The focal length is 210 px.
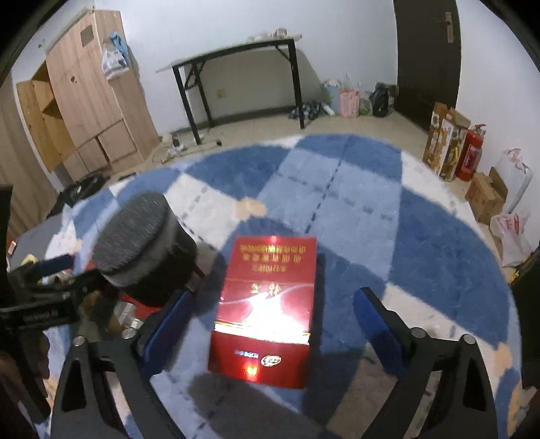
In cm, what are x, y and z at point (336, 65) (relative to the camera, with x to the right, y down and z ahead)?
(58.7, -152.0, 137.9)

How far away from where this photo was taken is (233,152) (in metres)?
0.326

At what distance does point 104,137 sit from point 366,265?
215.4 centimetres

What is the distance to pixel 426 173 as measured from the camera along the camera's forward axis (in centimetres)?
23.2

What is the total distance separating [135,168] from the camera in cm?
154.8

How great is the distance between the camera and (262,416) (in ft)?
0.379

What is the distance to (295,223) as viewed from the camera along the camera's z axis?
0.719 feet

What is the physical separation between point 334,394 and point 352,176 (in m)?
0.237

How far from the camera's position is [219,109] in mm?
1715

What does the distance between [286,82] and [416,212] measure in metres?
1.901

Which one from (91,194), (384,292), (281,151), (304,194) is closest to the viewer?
(384,292)

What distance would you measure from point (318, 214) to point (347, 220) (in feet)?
0.103

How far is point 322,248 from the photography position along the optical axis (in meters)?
0.197

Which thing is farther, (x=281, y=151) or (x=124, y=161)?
(x=124, y=161)

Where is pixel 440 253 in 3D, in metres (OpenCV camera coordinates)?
(0.169, 0.019, 0.161)

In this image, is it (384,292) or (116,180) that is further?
(116,180)

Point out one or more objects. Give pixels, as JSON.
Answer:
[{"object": "black folding table", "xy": [236, 49]}, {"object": "dark door", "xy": [429, 57]}, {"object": "wooden cabinet", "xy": [84, 101]}, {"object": "red fire extinguisher", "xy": [471, 155]}]

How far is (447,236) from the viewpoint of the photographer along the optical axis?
0.169 m
